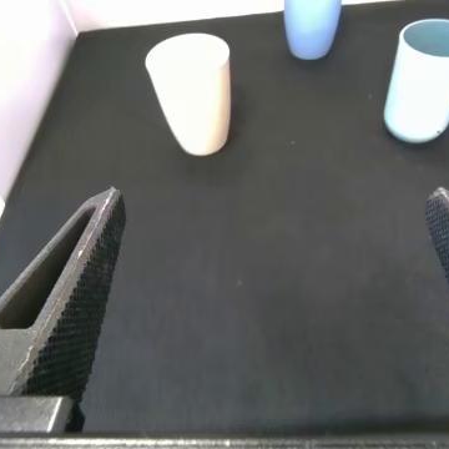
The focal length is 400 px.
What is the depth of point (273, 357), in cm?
29.7
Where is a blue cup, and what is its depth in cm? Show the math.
Pixel: (311, 26)
Edges: (286, 29), (336, 29)
Size in pixels = 336 - 286 = 50 px
Physical size: about 6.3 cm
Depth = focal length * physical size / size in pixels = 400 * 6.3 / 50 = 50.4 cm
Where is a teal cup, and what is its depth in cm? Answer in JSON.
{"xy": [429, 79], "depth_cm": 36.4}
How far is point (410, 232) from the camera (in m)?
0.355
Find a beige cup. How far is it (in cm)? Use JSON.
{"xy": [190, 92], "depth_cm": 36.8}
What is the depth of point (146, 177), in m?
0.431
